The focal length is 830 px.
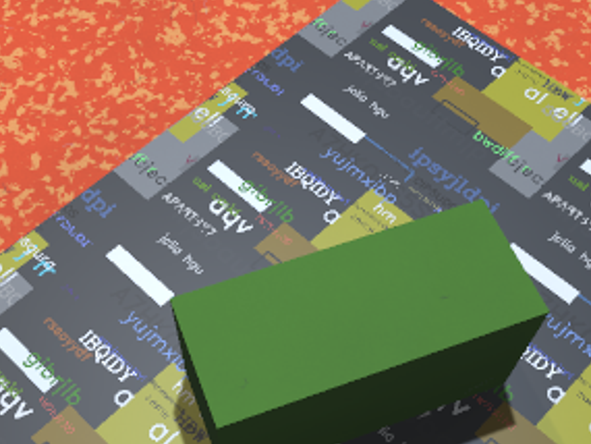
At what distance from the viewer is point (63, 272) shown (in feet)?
0.67

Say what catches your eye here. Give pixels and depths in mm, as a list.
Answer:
- block (355, 337): 157 mm

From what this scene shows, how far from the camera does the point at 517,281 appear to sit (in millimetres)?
164

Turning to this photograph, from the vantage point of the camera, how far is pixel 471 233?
0.17 metres

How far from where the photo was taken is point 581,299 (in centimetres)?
20.3

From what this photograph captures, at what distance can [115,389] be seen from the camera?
0.612ft

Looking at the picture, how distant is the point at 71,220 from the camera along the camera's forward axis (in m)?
0.21
